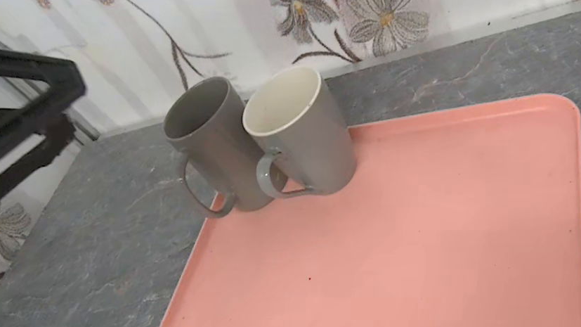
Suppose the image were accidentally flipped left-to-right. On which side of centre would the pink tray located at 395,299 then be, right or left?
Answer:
left
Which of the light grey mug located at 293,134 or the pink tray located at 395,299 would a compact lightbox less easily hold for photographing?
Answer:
the pink tray
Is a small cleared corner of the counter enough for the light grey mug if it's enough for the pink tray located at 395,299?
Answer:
yes
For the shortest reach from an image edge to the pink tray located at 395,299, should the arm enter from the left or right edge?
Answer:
right
